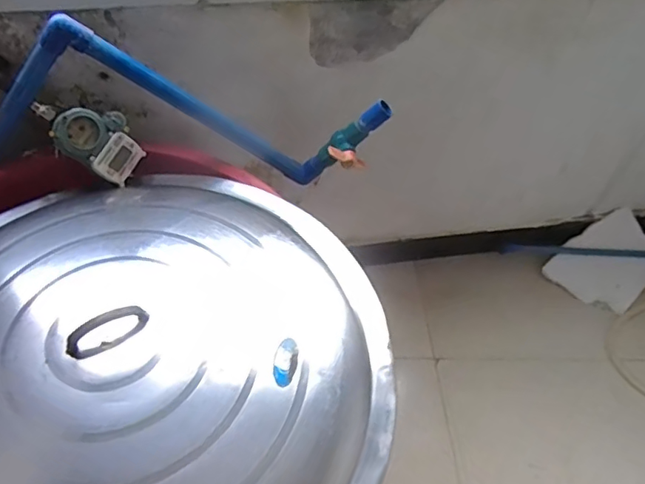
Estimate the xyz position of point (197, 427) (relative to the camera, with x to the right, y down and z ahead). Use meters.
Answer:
(-0.148, 0.219, 0.623)

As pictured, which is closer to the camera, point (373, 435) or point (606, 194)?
point (373, 435)

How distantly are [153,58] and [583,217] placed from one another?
127.4cm

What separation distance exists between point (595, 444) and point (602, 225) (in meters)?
0.626

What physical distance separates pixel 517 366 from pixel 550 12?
877 millimetres

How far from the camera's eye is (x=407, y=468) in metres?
1.237

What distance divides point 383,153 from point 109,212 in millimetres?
624

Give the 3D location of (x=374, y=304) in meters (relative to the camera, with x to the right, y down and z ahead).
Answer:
(0.078, 0.095, 0.817)

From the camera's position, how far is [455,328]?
4.903ft

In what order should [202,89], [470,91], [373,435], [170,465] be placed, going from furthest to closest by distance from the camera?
[470,91], [202,89], [373,435], [170,465]

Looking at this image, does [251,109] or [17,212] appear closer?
[17,212]

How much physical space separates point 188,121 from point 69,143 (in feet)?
0.769

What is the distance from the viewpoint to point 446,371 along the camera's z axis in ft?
4.653

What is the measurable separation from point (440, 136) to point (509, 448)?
2.496 feet

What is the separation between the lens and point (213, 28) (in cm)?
91.3

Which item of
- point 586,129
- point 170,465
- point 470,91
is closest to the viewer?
point 170,465

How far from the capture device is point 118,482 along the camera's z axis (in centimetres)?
59.3

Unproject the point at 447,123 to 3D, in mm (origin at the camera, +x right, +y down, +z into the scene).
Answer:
(278, -265, 1219)

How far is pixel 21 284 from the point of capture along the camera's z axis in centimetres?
73.4

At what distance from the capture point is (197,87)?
0.991 m

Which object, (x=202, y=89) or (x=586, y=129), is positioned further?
(x=586, y=129)

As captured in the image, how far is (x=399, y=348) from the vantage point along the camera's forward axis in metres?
1.408

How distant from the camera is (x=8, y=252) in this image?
791 millimetres
